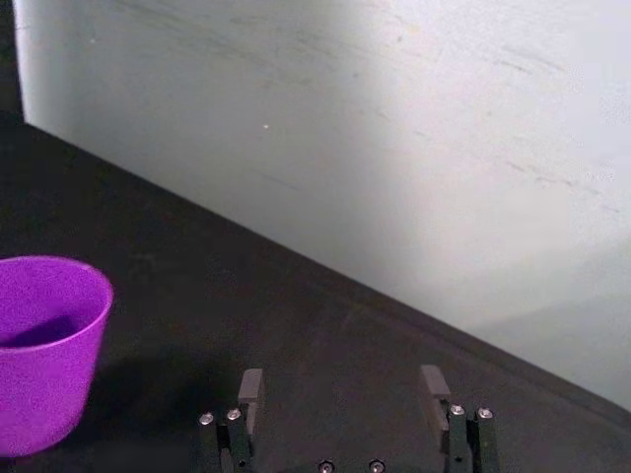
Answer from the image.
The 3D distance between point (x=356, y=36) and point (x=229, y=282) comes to forty-six centimetres.
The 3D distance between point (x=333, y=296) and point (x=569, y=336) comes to fifty-two centimetres.
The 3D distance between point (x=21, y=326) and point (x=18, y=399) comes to five centimetres.
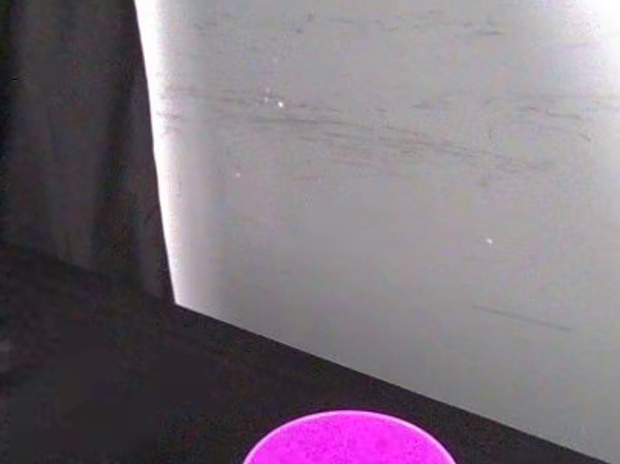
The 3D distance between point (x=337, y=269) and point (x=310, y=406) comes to forty-two centimetres.
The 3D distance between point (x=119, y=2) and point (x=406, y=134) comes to forty-five centimetres.
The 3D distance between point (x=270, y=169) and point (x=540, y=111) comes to thirty-nine centimetres.
